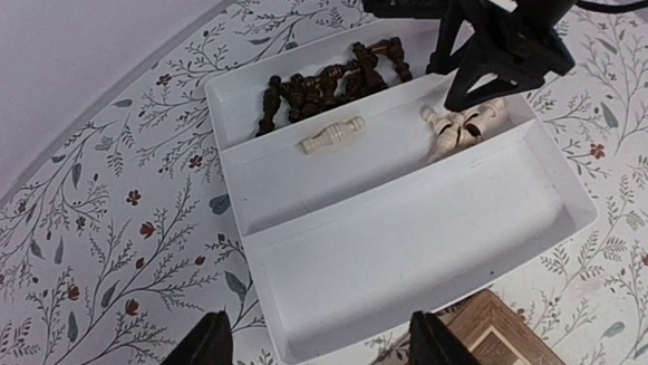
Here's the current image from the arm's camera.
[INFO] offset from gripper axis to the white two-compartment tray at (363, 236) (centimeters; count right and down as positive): +3.4, +11.0
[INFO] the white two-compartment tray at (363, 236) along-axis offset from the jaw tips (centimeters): 17.2
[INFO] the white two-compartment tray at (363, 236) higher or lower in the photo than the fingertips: higher
